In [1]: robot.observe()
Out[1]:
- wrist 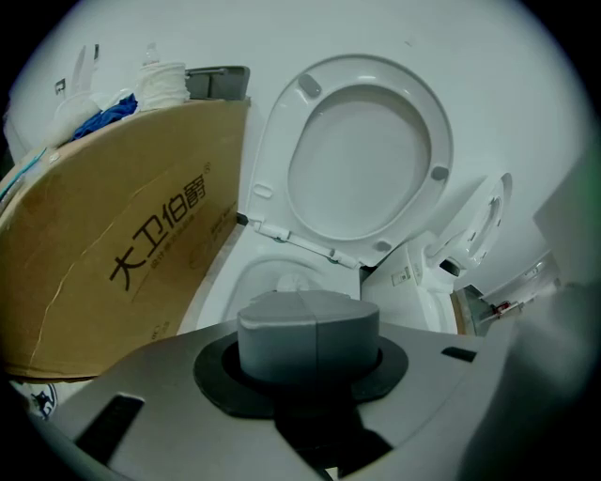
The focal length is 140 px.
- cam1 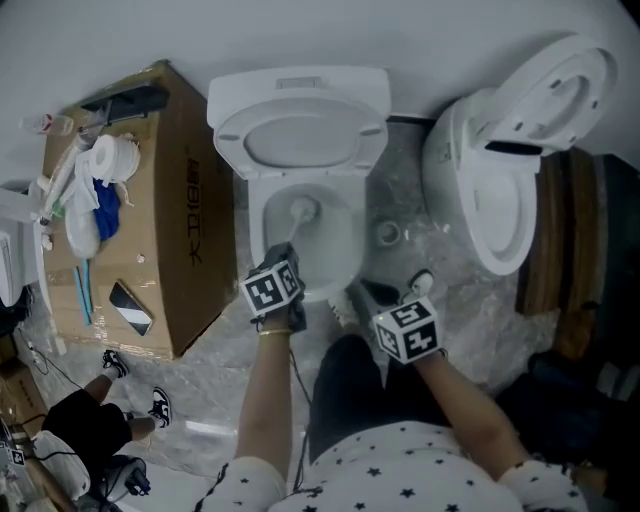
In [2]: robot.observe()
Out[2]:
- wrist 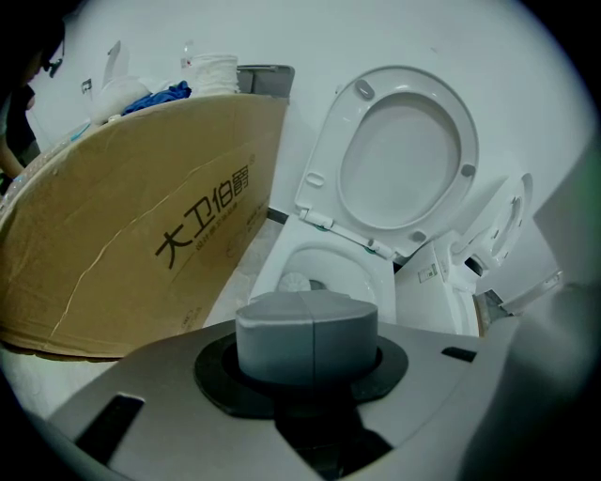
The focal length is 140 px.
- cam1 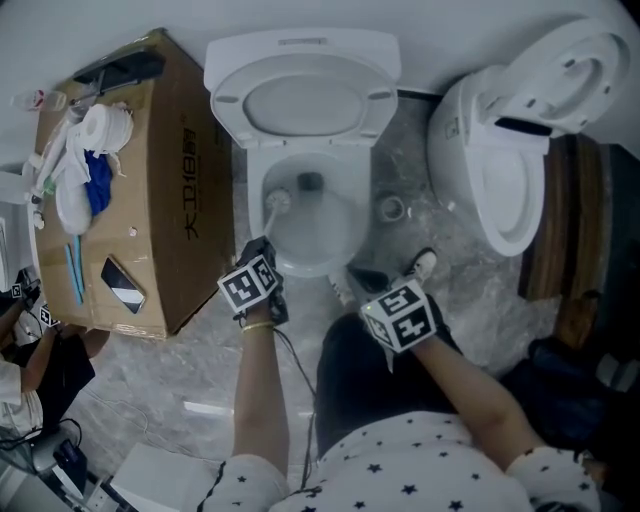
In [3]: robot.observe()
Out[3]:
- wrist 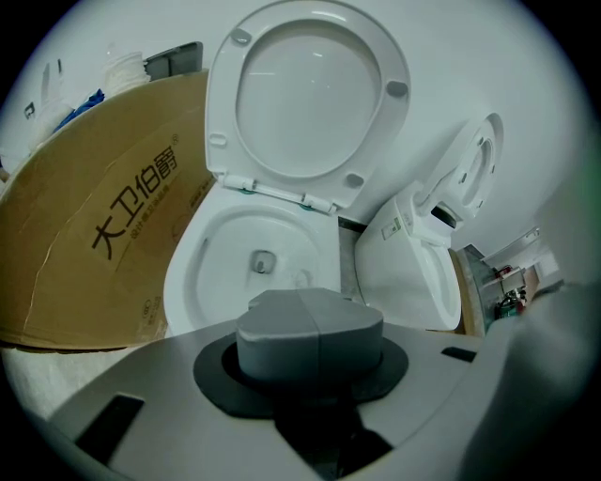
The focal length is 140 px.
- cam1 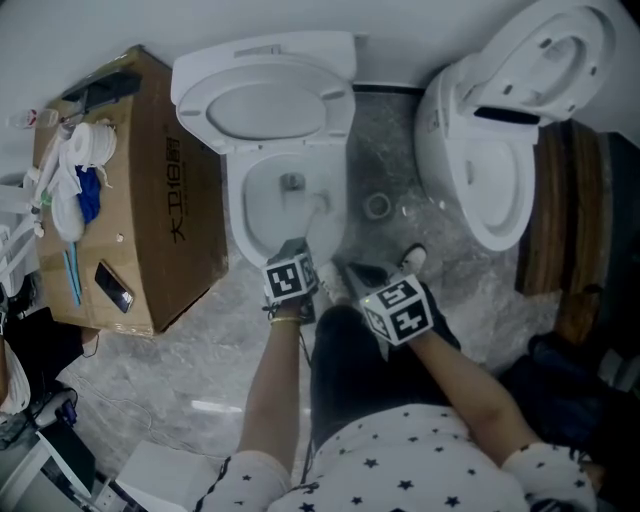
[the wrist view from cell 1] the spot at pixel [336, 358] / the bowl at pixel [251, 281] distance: 13.4in
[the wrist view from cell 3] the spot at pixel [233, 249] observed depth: 15.2in
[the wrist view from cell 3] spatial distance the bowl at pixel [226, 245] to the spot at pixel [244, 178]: 7.2in
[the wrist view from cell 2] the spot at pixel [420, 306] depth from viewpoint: 20.1in
